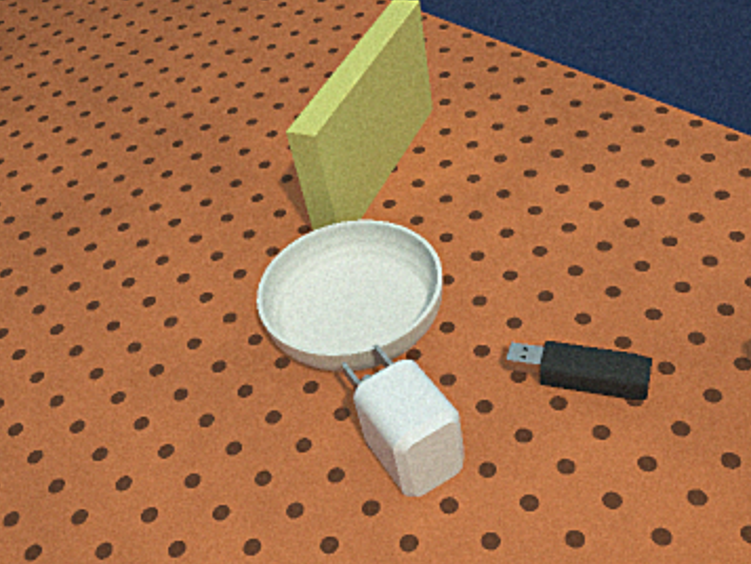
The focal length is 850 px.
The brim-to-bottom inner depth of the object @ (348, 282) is 1.5cm.
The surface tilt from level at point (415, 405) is 0 deg.
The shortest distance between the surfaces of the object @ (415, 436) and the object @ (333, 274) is 0.4cm.
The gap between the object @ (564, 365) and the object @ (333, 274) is 2.9cm.
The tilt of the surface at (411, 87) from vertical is 0 deg.
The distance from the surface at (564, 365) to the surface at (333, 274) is 10.5cm.
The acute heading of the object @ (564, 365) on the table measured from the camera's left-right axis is 19 deg.
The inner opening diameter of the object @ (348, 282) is 6.7cm.
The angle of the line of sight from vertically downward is 46 deg.
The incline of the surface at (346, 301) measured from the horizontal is 0 deg.
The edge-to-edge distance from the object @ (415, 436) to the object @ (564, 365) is 3.3cm.
